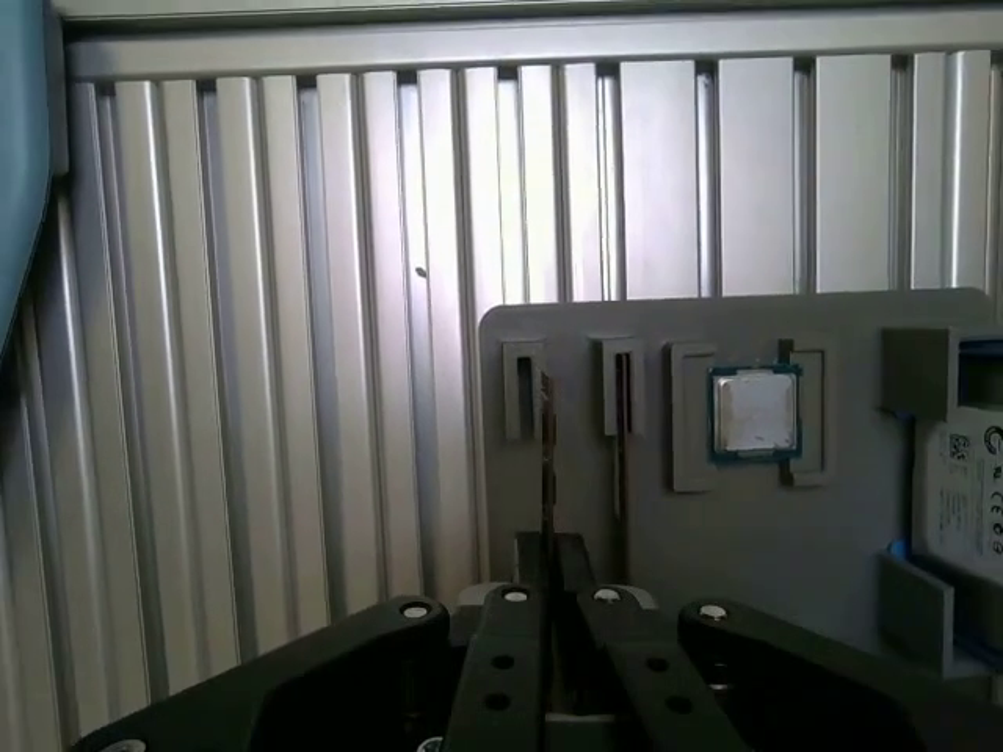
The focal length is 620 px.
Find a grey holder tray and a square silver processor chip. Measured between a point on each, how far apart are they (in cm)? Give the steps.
Grey holder tray: pixel (815, 541), depth ≈ 24.9 cm
Square silver processor chip: pixel (757, 411), depth ≈ 23.4 cm
Difference in the image plane ≈ 6.1 cm
Depth difference = 24.9 - 23.4 = 1.5 cm
Straight-line distance = √(difference in the image plane² + depth difference²) = √(6.1² + 1.5²) = 6.3 cm
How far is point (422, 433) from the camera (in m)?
0.25
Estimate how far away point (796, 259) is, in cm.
24.8
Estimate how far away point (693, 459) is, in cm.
23.8
